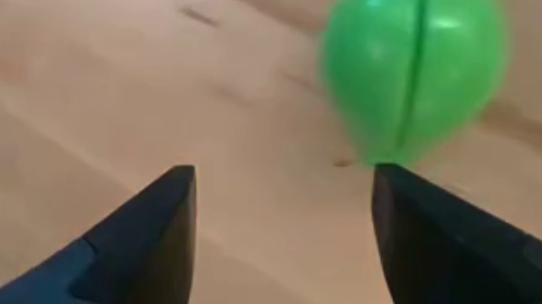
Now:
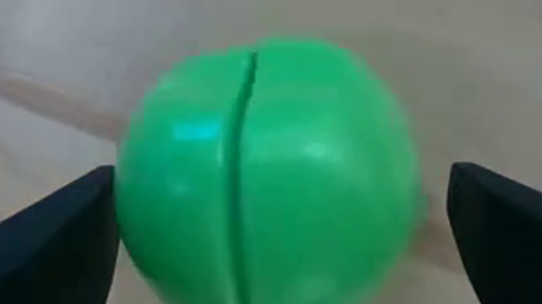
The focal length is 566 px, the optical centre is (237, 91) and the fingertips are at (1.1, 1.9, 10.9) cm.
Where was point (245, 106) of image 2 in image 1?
out of view
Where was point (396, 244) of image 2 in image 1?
[474, 109]
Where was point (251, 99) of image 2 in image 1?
out of view
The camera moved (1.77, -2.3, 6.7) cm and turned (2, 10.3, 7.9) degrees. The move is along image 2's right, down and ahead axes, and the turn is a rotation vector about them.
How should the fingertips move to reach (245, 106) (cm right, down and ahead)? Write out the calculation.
Same point in image 1: out of view, so can't triangulate
Estimated depth ≈ 9.1 cm
Right of the camera = (x - centre x) * depth / focal length = (245 - 237) * 9.1 / 566 = 0.1 cm
Down from the camera = (y - centre y) * depth / focal length = (106 - 91) * 9.1 / 566 = 0.2 cm
From the fingertips = (right, down, depth) - fingertips = (0.1, 0.2, 9.1) - (1.1, 1.9, 10.9) = (-1.0, -1.7, -1.8) cm
Between the fingers? no
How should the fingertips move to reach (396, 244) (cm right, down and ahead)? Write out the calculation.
Same point in image 1: (474, 109)
Lens distortion: small
Without the rotation = (474, 109) rotated by (-2, -10.3, -7.9) degrees = (364, 103)
Parallax in y = 103 - 244 = -141 px
Pixels from centre = 103 - 91 = 12 px
Depth = (focal length * move down - pixels from centre * move ahead) / parallax = (566 * (-2.3) - 12 * 6.7) / (-141) = (-1301.8 - 80.4) / (-141) = -1382.2 / (-141) = 9.8 cm
Right of the camera = (x - centre x) * depth / focal length = (396 - 237) * 9.8 / 566 = 2.8 cm
Down from the camera = (y - centre y) * depth / focal length = (244 - 91) * 9.8 / 566 = 2.6 cm
From the fingertips = (right, down, depth) - fingertips = (2.8, 2.6, 9.8) - (1.1, 1.9, 10.9) = (1.7, 0.7, -1.1) cm
Between the fingers? yes
